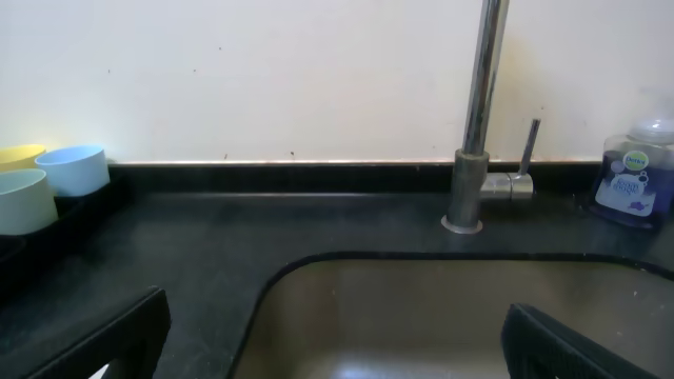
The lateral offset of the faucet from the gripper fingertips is 15 cm to the right.
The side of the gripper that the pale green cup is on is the left.
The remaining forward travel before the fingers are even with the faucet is 31 cm.
